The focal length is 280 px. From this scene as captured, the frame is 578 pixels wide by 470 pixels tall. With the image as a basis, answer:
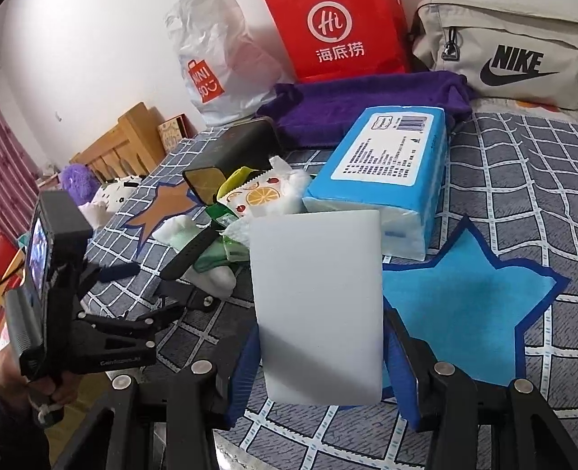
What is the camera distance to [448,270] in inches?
6.79

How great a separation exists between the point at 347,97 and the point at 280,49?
10.55 inches

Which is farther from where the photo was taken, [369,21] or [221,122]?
[221,122]

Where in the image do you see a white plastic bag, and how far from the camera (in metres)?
[213, 58], 0.459 metres

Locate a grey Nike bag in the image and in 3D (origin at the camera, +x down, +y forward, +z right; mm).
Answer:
(507, 53), at (-287, 257, 321)

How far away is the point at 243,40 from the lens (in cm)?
46.6

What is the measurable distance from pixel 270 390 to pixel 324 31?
0.538 meters

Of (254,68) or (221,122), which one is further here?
(221,122)

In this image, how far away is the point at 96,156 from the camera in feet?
4.330

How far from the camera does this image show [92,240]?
1.528 ft

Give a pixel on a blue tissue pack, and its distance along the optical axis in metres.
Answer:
[385,171], 0.188 metres

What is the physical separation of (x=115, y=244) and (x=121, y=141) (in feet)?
3.000

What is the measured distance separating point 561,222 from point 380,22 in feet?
1.365

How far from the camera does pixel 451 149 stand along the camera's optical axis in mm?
264

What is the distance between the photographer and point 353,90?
0.459 metres

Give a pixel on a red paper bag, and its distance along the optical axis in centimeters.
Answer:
(340, 17), 37.4 centimeters

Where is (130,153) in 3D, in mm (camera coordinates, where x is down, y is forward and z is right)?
(-379, 1110, -746)

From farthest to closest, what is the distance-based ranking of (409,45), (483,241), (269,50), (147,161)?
(147,161) → (269,50) → (409,45) → (483,241)

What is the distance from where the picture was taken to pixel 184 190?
17.09 inches

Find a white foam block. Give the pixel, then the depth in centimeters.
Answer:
(317, 297), 10.0 centimeters

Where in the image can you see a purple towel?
(363, 103)

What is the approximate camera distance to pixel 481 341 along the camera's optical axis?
0.127 m

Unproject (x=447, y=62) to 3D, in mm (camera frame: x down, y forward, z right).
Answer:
(-290, 339, 249)
